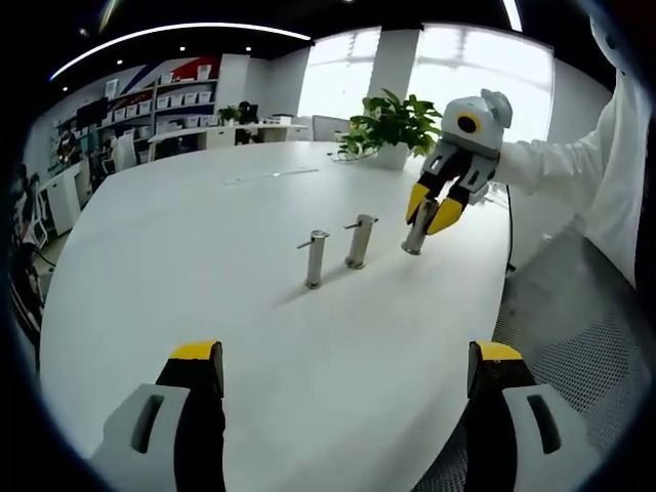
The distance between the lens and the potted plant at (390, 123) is 0.79 m.
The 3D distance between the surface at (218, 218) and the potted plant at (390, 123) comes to 0.79 m.
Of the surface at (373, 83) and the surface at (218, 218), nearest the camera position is the surface at (218, 218).
